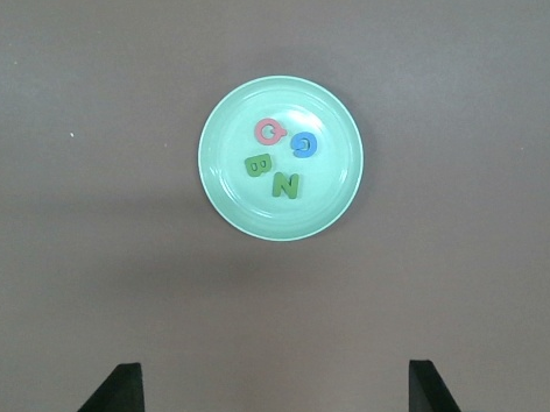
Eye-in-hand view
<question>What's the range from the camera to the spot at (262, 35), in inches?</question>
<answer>21.4</answer>
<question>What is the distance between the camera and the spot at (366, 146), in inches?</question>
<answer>21.8</answer>
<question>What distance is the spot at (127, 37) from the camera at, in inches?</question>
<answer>22.0</answer>
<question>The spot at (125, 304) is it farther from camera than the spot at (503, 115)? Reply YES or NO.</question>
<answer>YES.</answer>
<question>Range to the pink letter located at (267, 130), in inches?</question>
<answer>22.0</answer>
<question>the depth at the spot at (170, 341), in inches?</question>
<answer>24.4</answer>
